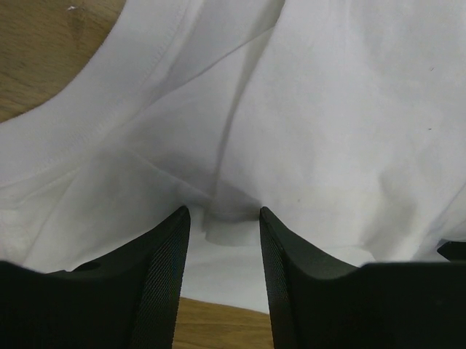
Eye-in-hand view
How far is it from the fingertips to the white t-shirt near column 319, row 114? 71 mm.
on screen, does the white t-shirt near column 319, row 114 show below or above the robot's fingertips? Above.
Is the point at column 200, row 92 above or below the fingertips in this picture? Above.
